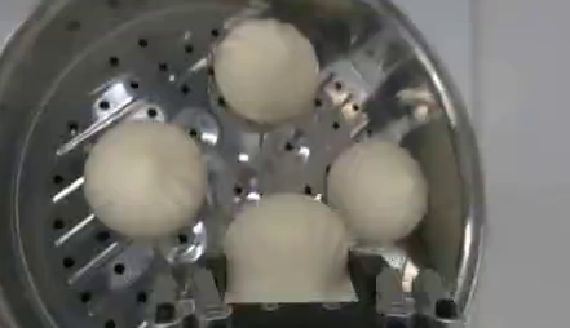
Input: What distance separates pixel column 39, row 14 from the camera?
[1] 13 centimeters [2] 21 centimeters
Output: 2
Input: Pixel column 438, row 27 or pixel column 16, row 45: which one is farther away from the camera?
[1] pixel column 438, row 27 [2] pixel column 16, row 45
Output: 1
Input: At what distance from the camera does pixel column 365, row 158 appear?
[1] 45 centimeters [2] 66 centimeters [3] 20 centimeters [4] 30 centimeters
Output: 4
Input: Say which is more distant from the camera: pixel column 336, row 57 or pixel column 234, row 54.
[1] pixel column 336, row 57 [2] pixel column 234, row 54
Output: 1
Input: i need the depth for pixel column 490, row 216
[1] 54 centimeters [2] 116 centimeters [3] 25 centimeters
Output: 1
